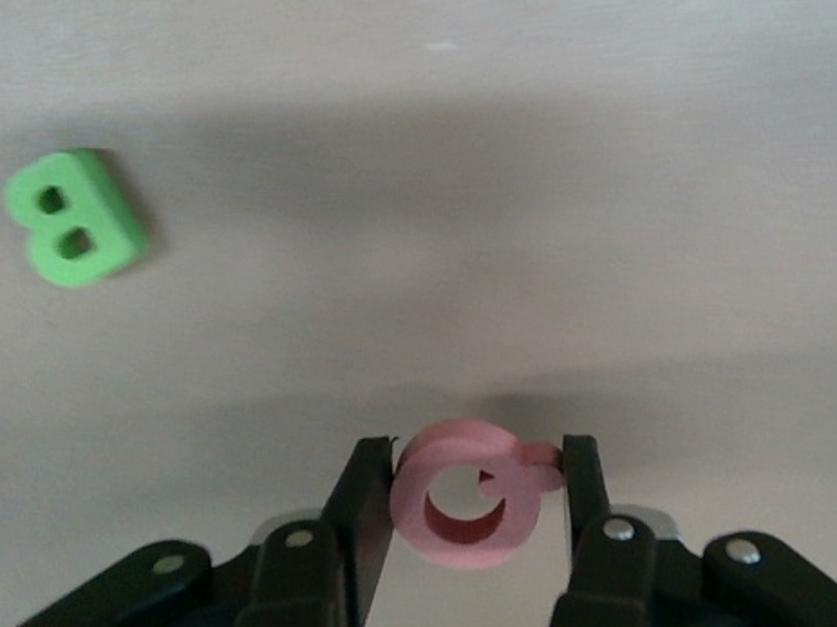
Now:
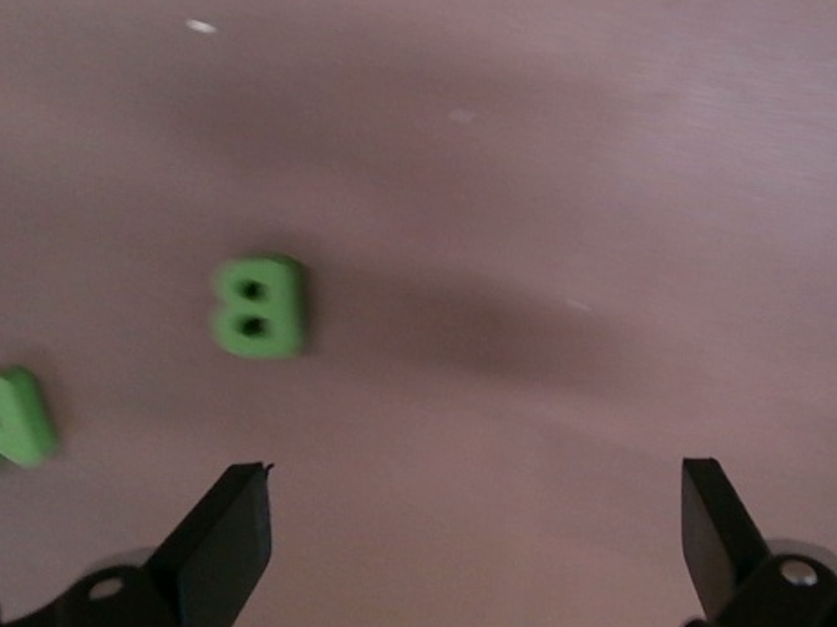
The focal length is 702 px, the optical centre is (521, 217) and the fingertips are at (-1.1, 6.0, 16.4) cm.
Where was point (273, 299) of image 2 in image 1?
[81, 200]
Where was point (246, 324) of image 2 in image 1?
[64, 243]
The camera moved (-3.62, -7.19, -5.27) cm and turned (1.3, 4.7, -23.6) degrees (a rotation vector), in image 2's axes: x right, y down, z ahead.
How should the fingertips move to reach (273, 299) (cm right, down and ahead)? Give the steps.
In image 1: (81, 200)
Lens distortion: small
Without the rotation = (81, 200) rotated by (-1.3, -4.7, 23.6) degrees = (43, 19)
Parallax in y = 19 − 299 = -280 px
Pixels from centre = 19 − 217 = -198 px
Depth = (focal length × move down − pixels from centre × move ahead) / parallax = (702 × (-7.19) − (-198) × (-5.27)) / (-280) = (-5047.38 − 1043.46) / (-280) = -6090.84 / (-280) = 21.8 cm
Right of the camera = (x − centre x) × depth / focal length = (273 − 521) × 21.8 / 702 = -7.7 cm
Down from the camera = (y − centre y) × depth / focal length = (299 − 217) × 21.8 / 702 = 2.5 cm
Offset = (right, down, depth) − fingertips = (-7.7, 2.5, 21.8) − (-1.1, 6.0, 16.4) = (-6.6, -3.5, 5.4) cm
Is that point where the fingertips would close? no
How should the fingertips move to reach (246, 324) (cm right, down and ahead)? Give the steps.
In image 1: (64, 243)
Lens distortion: small
Without the rotation = (64, 243) rotated by (-1.3, -4.7, 23.6) degrees = (7, 53)
Parallax in y = 53 − 324 = -271 px
Pixels from centre = 53 − 217 = -164 px
Depth = (focal length × move down − pixels from centre × move ahead) / parallax = (702 × (-7.19) − (-164) × (-5.27)) / (-271) = (-5047.38 − 864.28) / (-271) = -5911.66 / (-271) = 21.8 cm
Right of the camera = (x − centre x) × depth / focal length = (246 − 521) × 21.8 / 702 = -8.5 cm
Down from the camera = (y − centre y) × depth / focal length = (324 − 217) × 21.8 / 702 = 3.3 cm
Offset = (right, down, depth) − fingertips = (-8.5, 3.3, 21.8) − (-1.1, 6.0, 16.4) = (-7.4, -2.7, 5.4) cm
Is that point where the fingertips would close? no
